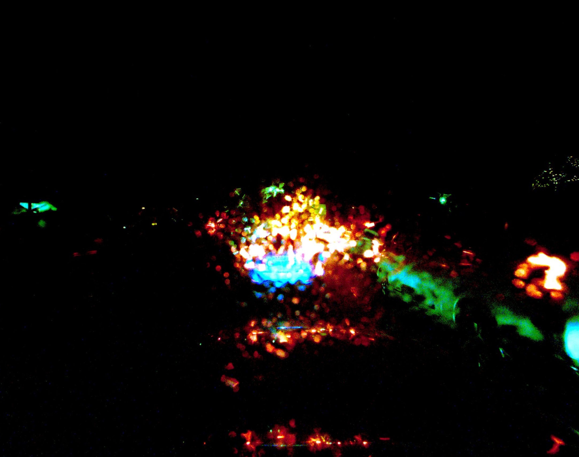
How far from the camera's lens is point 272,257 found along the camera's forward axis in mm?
5723

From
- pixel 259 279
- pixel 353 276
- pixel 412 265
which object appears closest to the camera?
pixel 412 265

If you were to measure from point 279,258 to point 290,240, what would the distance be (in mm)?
459

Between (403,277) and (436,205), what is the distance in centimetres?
138

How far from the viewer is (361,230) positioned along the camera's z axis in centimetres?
977

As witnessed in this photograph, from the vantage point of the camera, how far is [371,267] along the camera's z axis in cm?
976

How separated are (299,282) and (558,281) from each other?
4.15 metres

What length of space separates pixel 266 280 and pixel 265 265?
34 centimetres

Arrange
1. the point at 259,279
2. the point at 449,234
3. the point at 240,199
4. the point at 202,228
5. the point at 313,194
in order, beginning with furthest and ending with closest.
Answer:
the point at 313,194 > the point at 202,228 > the point at 240,199 > the point at 259,279 > the point at 449,234

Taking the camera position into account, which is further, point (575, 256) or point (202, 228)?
point (202, 228)

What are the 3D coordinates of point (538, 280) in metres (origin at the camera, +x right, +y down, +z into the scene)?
(1.98, 0.41, 2.01)

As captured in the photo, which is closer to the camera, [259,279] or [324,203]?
[259,279]

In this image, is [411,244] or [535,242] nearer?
[535,242]

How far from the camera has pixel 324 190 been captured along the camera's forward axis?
49379 mm

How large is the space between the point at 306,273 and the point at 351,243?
14.9 ft

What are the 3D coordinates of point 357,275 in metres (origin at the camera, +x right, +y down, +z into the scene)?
(2.20, 1.49, 8.36)

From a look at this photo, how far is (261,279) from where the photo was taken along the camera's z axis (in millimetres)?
5759

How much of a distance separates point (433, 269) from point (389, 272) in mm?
1758

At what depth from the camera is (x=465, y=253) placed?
111 inches

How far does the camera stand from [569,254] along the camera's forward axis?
1966 millimetres

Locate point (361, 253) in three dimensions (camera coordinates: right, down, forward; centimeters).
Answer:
(269, 93, 967)

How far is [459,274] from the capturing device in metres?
2.89

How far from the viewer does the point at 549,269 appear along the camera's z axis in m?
2.00
